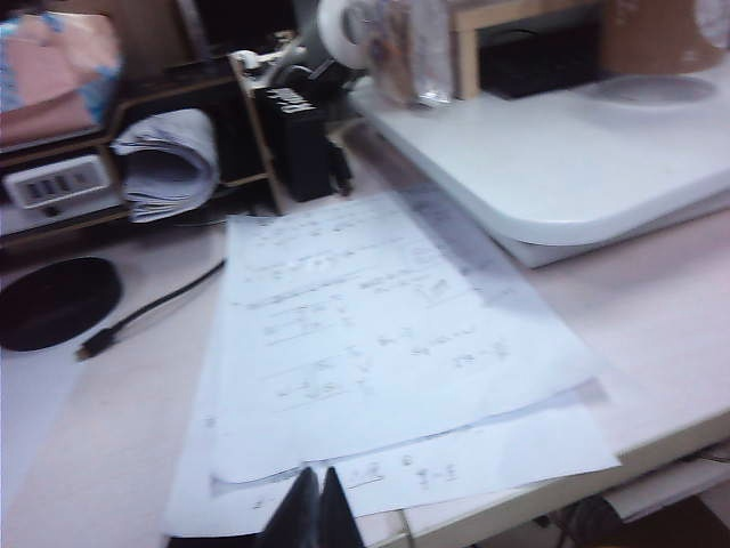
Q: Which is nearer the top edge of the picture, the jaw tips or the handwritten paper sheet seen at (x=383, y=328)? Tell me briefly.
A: The handwritten paper sheet seen at (x=383, y=328) is closer to the top edge than the jaw tips.
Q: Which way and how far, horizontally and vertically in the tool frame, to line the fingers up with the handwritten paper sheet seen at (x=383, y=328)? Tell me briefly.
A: Go 1.3 cm to the right and 12.7 cm down.
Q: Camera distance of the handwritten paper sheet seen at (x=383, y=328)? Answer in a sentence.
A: The camera sees the handwritten paper sheet seen at (x=383, y=328) at a depth of 33.9 cm.
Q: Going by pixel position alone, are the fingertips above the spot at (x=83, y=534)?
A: Yes.
